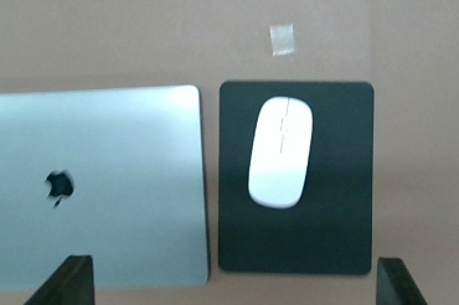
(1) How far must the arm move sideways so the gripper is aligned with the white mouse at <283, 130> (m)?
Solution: Just about 0.027m to the right.
